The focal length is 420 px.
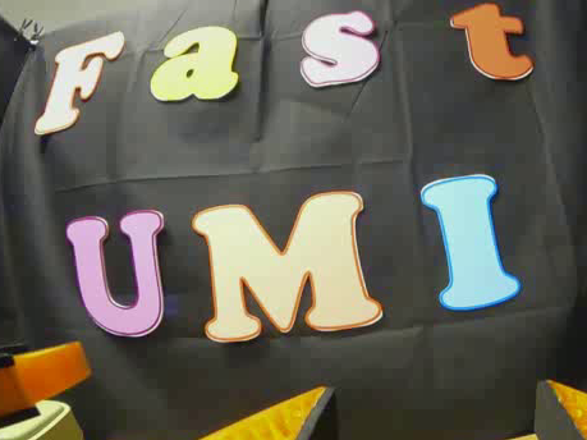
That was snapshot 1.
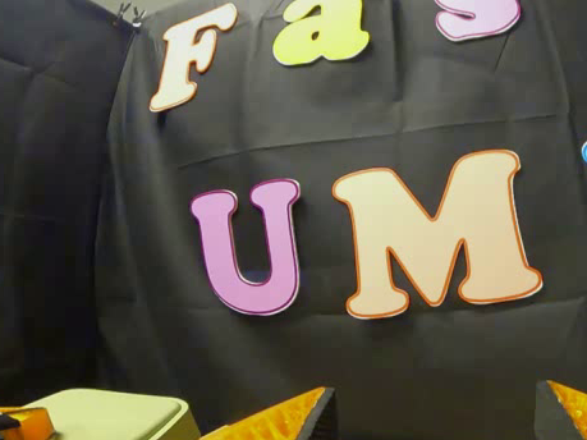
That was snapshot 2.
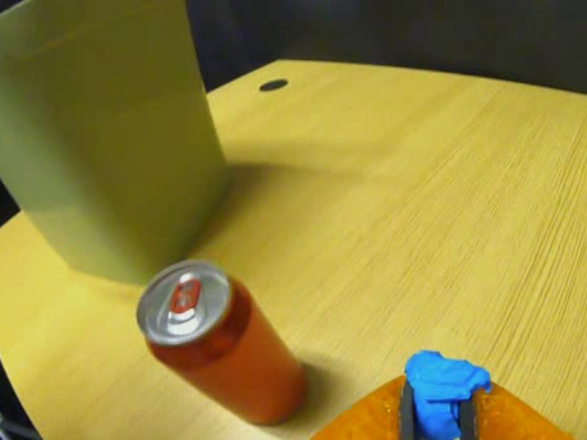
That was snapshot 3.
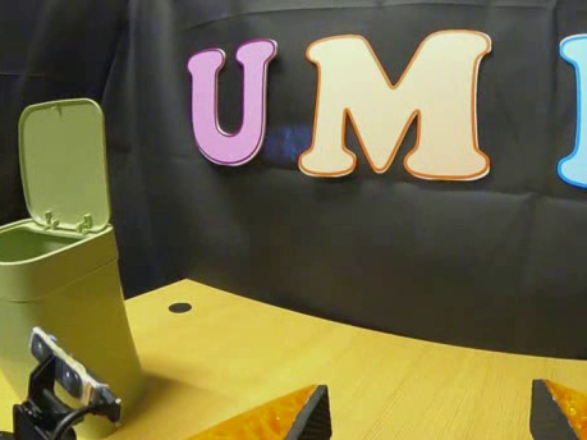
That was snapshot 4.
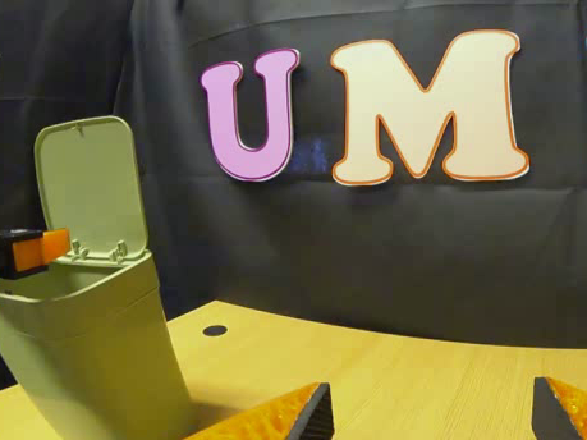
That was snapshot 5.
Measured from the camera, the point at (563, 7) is 50.2 cm away.
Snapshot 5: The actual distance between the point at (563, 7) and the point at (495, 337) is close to 68.1 cm.
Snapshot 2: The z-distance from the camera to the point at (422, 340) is 68.0 cm.
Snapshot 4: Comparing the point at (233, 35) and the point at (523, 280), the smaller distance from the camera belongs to the point at (523, 280).
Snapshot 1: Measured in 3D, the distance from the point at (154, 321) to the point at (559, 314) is 81.0 cm.
